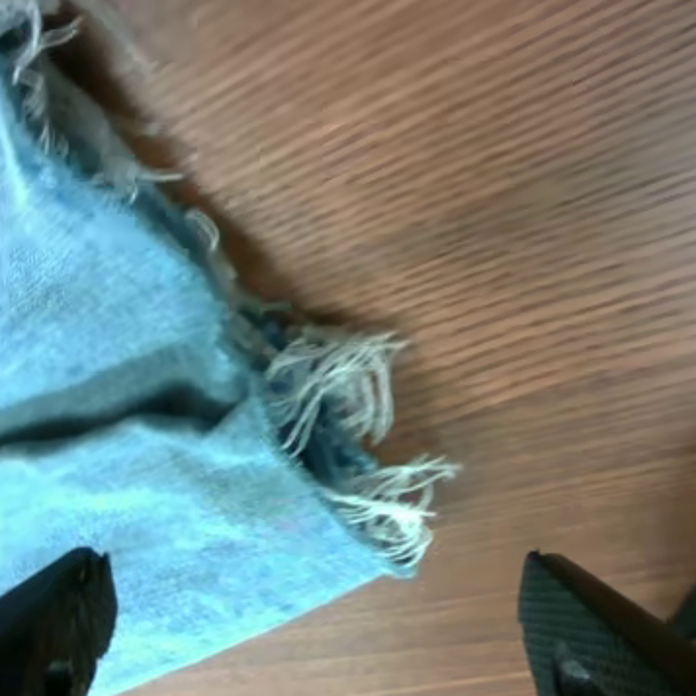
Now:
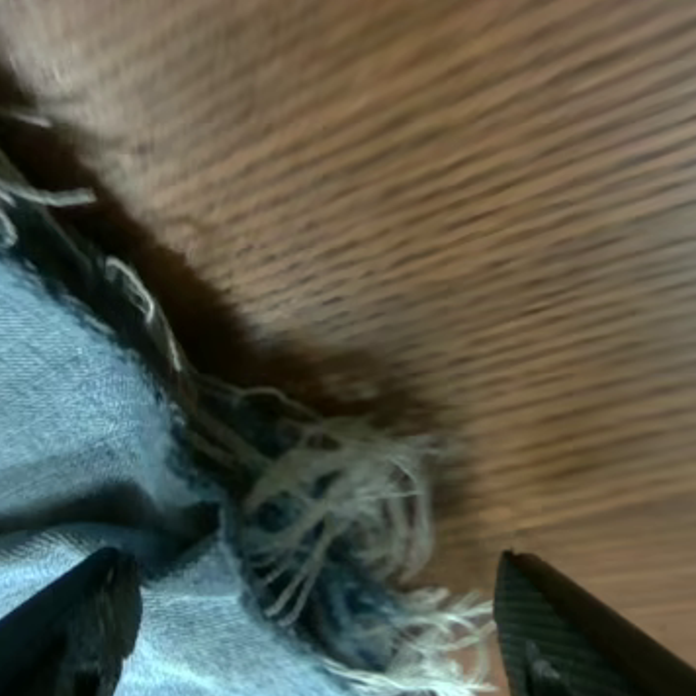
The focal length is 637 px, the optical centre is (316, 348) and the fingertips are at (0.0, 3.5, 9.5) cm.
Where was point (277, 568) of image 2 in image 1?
[287, 416]
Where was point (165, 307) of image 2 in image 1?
[222, 239]
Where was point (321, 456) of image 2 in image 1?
[315, 349]
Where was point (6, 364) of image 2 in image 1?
[111, 292]
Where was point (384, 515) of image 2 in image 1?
[357, 388]
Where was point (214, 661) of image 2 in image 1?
[242, 512]
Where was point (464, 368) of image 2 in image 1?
[403, 295]
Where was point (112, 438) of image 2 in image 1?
[176, 346]
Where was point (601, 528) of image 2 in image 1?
[506, 415]
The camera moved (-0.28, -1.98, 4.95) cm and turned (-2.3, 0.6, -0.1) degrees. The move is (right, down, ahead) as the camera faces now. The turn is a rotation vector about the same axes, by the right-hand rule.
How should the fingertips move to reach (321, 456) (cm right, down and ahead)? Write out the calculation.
In image 1: (315, 349)
Lens distortion: small
Without the rotation = (315, 349) rotated by (2.3, -0.6, 0.1) degrees = (308, 323)
Shift in y = 323 − 456 = -133 px
Pixels from centre = 323 − 348 = -25 px
Depth = (focal length × move down − pixels from centre × move ahead) ÷ shift = (637 × (-1.98) − (-25) × 4.95) ÷ (-133) = (-1261.26 − (-123.75)) ÷ (-133) = -1137.51 ÷ (-133) = 8.6 cm
Right of the camera = (x − centre x) × depth ÷ focal length = (321 − 316) × 8.6 ÷ 637 = 0.1 cm
Down from the camera = (y − centre y) × depth ÷ focal length = (456 − 348) × 8.6 ÷ 637 = 1.5 cm
From the fingertips = (right, down, depth) − fingertips = (0.1, 1.5, 8.6) − (0.0, 3.5, 9.5) = (0.1, -2.0, -0.9) cm
Would closing now pinch that exact spot? no
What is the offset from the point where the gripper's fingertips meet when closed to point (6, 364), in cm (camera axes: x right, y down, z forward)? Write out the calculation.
In image 1: (111, 292)
Lens distortion: small
Without the rotation = (111, 292) rotated by (2.3, -0.6, 0.1) degrees = (103, 266)
Shift in y = 266 − 364 = -98 px
Pixels from centre = 266 − 348 = -82 px
Depth = (focal length × move down − pixels from centre × move ahead) ÷ shift = (637 × (-1.98) − (-82) × 4.95) ÷ (-98) = (-1261.26 − (-405.9)) ÷ (-98) = -855.36 ÷ (-98) = 8.7 cm
Right of the camera = (x − centre x) × depth ÷ focal length = (6 − 316) × 8.7 ÷ 637 = -4.2 cm
Down from the camera = (y − centre y) × depth ÷ focal length = (364 − 348) × 8.7 ÷ 637 = 0.2 cm
From the fingertips = (right, down, depth) − fingertips = (-4.2, 0.2, 8.7) − (0.0, 3.5, 9.5) = (-4.2, -3.3, -0.8) cm
Would closing now pinch that exact spot? no
